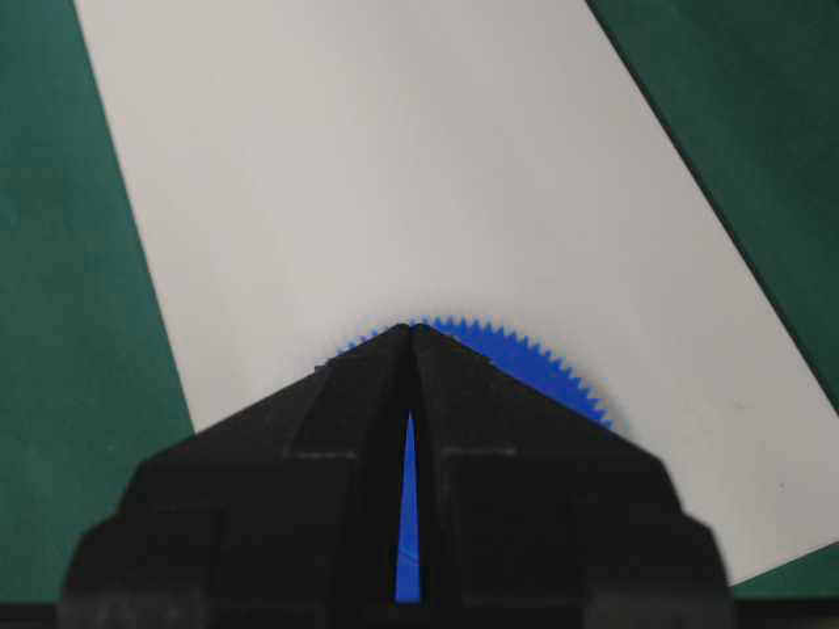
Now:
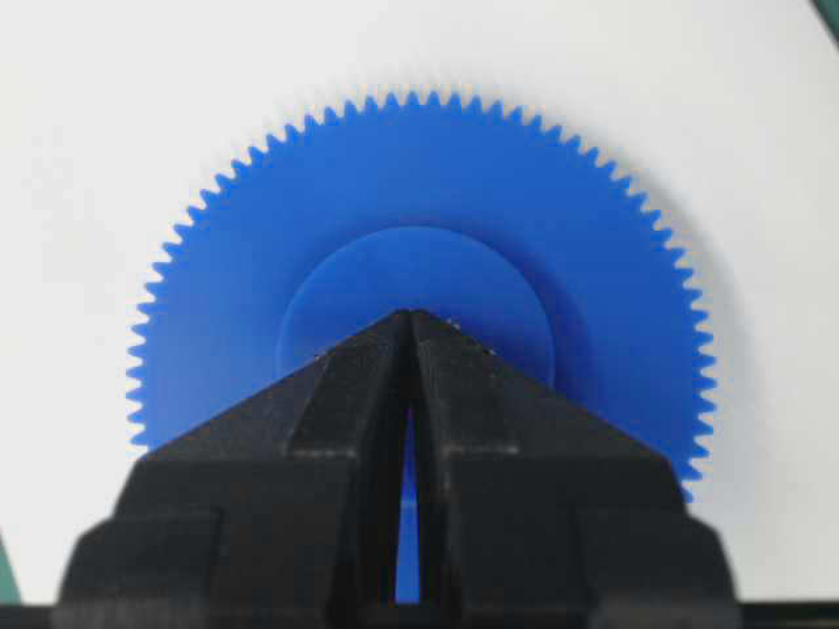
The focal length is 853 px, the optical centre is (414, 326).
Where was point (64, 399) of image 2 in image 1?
[208, 292]
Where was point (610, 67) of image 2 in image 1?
[523, 151]
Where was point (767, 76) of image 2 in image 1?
[605, 160]
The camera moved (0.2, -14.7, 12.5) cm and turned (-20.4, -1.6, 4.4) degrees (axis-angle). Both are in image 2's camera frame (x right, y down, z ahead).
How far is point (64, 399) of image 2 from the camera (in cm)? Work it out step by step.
Same point in image 1: (208, 292)
Lens distortion: small
Without the rotation = (208, 292) rotated by (20.4, 1.6, -4.4) degrees = (204, -12)
Shift in y = -12 - 399 = -411 px
Pixels from centre = -12 - 326 = -338 px
Depth = (focal length × move down - pixels from centre × move ahead) / shift = (853 × (-14.7) - (-338) × 12.5) / (-411) = (-12539.1 - (-4225)) / (-411) = -8314.1 / (-411) = 20.2 cm
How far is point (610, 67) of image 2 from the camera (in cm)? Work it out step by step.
Same point in image 1: (523, 151)
Lens distortion: small
Without the rotation = (523, 151) rotated by (20.4, 1.6, -4.4) degrees = (538, -219)
Shift in y = -219 - 67 = -286 px
Pixels from centre = -219 - 326 = -545 px
Depth = (focal length × move down - pixels from centre × move ahead) / shift = (853 × (-14.7) - (-545) × 12.5) / (-286) = (-12539.1 - (-6812.5)) / (-286) = -5726.6 / (-286) = 20.0 cm
